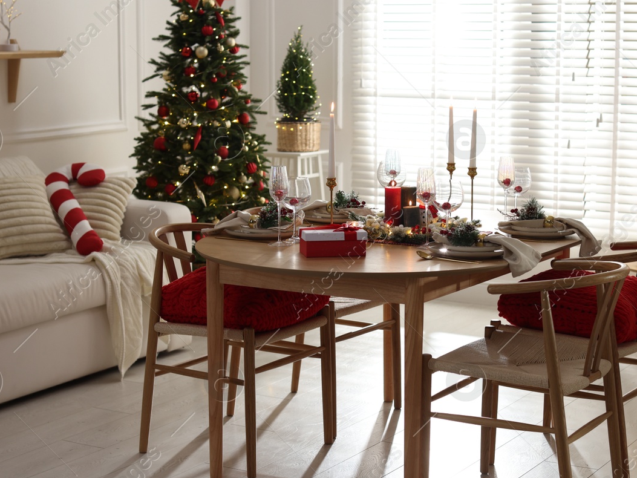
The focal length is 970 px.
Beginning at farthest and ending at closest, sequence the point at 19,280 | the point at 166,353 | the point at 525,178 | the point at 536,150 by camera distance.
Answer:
the point at 536,150
the point at 166,353
the point at 19,280
the point at 525,178

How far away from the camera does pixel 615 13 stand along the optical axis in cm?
513

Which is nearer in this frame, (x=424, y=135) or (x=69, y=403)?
(x=69, y=403)

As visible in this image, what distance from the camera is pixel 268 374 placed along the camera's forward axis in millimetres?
4327

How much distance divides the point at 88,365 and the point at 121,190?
3.08 ft

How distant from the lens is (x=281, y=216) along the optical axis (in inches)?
130

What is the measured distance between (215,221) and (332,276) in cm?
239

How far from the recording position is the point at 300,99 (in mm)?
5705

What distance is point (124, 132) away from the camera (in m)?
5.65

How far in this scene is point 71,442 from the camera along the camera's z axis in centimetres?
349

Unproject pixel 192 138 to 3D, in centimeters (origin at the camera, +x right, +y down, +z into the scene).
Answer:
(-65, -52, 501)

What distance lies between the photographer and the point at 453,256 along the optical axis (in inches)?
112

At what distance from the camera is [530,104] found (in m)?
5.44

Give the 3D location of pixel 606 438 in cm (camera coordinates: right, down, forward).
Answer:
(105, 72, 347)

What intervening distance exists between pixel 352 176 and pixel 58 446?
3.08 metres

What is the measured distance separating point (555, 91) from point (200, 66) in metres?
1.95

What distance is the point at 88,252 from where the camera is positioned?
4342 mm

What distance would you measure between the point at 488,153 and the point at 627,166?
786mm

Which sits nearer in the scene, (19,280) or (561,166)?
(19,280)

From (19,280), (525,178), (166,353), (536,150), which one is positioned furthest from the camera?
(536,150)

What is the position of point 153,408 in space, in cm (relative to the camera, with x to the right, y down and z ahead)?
(-65, 67, 384)

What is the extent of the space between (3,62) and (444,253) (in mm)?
2924

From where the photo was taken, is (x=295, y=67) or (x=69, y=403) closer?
(x=69, y=403)
